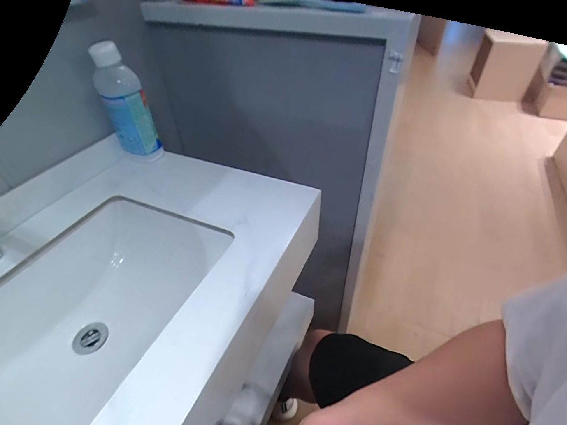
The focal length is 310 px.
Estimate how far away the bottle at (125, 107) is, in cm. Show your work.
Edges: (97, 41), (151, 160)
Real span ≈ 28.4 cm
Span in pixels = √((151 - 97)² + (160 - 41)²) = 131 px
Distance from the camera = focal length · real span / span in pixels = 310 · 28.4 / 131 = 67.2 cm
